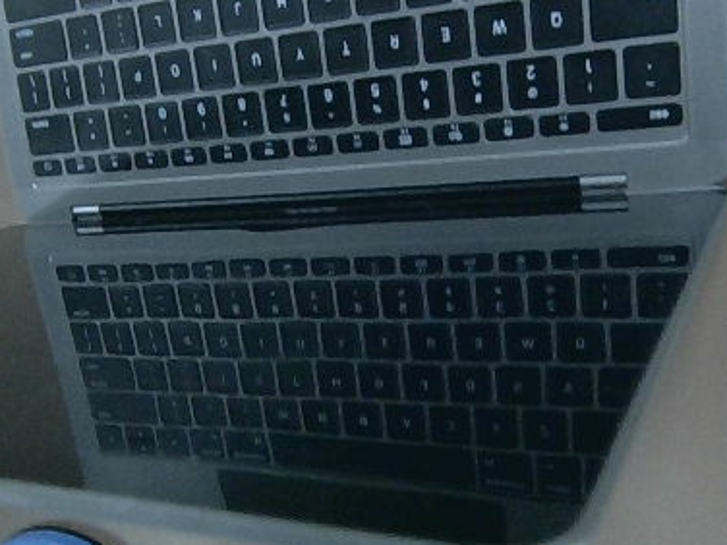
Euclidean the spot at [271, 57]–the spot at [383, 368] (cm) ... 19.8
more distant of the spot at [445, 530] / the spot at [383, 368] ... spot at [383, 368]
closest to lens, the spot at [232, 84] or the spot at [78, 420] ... spot at [78, 420]
